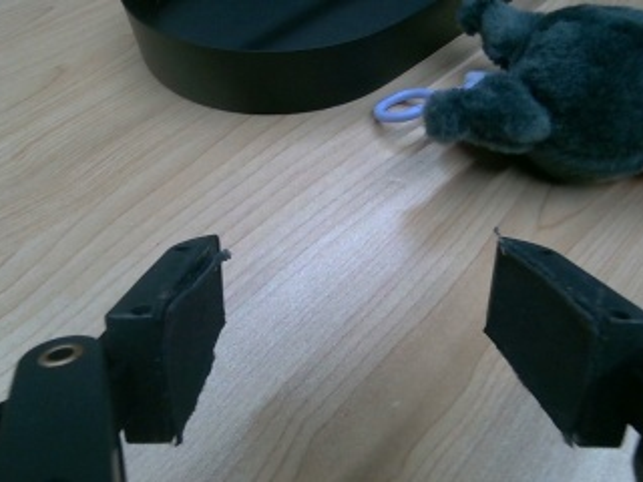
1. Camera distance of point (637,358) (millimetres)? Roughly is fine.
66 mm
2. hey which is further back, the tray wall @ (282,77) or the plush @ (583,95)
the tray wall
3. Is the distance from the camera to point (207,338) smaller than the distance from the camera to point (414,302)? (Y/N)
Y
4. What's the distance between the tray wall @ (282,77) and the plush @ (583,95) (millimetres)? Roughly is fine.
110 mm
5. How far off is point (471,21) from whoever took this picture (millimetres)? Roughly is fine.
193 mm
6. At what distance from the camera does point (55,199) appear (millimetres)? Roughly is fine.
166 mm
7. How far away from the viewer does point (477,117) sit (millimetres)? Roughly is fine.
141 mm
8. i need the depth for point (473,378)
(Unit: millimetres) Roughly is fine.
126 mm
